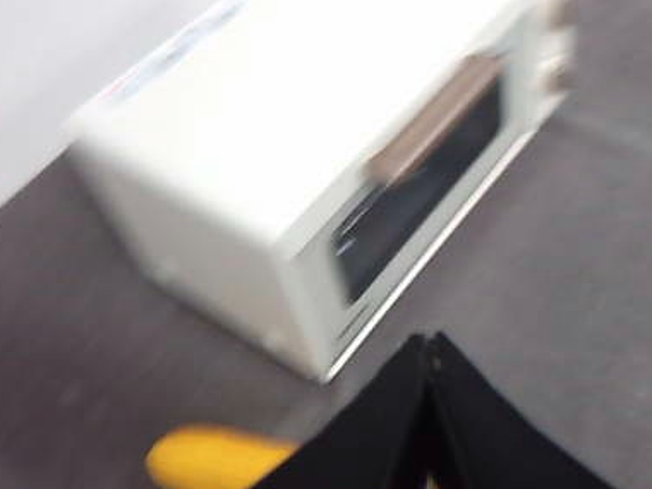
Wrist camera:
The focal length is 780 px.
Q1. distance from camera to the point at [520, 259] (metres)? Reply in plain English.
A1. Along the camera's viewing axis, the point at [520, 259] is 0.655 metres out.

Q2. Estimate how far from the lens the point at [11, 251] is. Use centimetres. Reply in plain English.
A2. The distance from the camera to the point at [11, 251] is 79.4 centimetres.

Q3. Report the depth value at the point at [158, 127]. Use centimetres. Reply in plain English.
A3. Seen from the camera, the point at [158, 127] lies at a depth of 54.3 centimetres.

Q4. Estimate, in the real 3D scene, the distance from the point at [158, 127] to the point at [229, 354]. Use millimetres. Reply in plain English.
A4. A string stretched from the point at [158, 127] to the point at [229, 354] would measure 213 millimetres.

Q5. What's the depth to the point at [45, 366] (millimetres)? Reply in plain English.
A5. The distance between the lens and the point at [45, 366] is 702 millimetres.

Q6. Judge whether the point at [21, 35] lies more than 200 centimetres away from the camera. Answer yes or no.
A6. No

